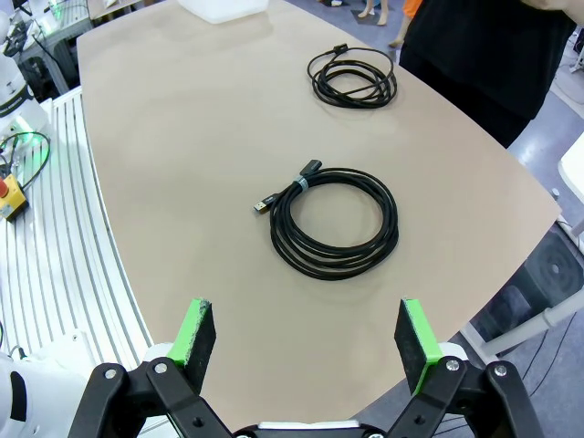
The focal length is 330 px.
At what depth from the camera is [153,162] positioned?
455 millimetres

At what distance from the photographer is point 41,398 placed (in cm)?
27.5

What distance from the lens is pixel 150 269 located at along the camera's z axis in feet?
1.197

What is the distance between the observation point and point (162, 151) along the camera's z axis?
0.468 m

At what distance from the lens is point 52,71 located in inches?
55.96

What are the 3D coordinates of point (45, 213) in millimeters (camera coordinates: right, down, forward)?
(-551, -32, 588)

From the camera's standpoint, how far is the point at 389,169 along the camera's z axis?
44.6 centimetres

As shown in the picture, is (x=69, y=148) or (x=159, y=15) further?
(x=159, y=15)

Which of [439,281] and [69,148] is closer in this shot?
[439,281]

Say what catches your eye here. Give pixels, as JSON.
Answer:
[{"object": "larger cable", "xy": [337, 221]}, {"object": "small cable", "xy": [354, 78]}]

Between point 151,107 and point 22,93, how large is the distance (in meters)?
0.518

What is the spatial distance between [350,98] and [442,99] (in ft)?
0.609

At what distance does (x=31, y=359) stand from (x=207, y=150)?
0.473m

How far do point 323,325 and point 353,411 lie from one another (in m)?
0.096

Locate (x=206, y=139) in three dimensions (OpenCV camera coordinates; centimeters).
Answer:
(-13.1, -13.4, 47.8)

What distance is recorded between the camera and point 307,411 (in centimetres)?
28.6

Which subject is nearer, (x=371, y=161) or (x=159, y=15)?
(x=371, y=161)

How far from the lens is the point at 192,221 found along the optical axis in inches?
15.78
